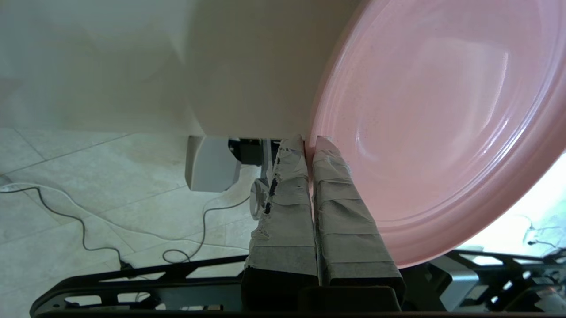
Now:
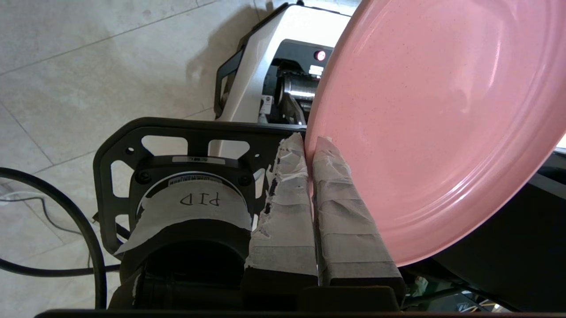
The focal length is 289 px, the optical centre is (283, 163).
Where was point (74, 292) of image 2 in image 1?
[73, 263]
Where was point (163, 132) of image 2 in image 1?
[85, 286]
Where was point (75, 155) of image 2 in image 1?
[65, 152]
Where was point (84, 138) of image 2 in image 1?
[72, 138]
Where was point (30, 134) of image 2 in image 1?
[21, 134]
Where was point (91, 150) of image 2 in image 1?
[79, 148]
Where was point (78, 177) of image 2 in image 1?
[69, 171]
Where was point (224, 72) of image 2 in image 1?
hidden
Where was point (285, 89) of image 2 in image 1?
hidden
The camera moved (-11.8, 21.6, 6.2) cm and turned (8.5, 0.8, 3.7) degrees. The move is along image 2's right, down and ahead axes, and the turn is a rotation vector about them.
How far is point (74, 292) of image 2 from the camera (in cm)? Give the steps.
Same point in image 1: (73, 263)
Lens distortion: small
Without the rotation = (73, 263) rotated by (-8.5, -0.8, -3.7) degrees = (61, 330)
Parallax in y = 330 − 292 = 38 px
Pixels from centre = 330 − 163 = 167 px
Depth = (focal length × move down − pixels from centre × move ahead) ÷ parallax = (289 × 21.6 − 167 × 6.2) ÷ 38 = (6242.4 − 1035.4) ÷ 38 = 5207 ÷ 38 = 137.0 cm
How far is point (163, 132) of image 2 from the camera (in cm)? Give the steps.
Same point in image 1: (85, 286)
Lens distortion: small
Without the rotation = (85, 286) rotated by (-8.5, -0.8, -3.7) degrees = (73, 356)
Parallax in y = 356 − 132 = 224 px
Pixels from centre = 356 − 163 = 193 px
Depth = (focal length × move down − pixels from centre × move ahead) ÷ parallax = (289 × 21.6 − 193 × 6.2) ÷ 224 = (6242.4 − 1196.6) ÷ 224 = 5045.8 ÷ 224 = 22.5 cm
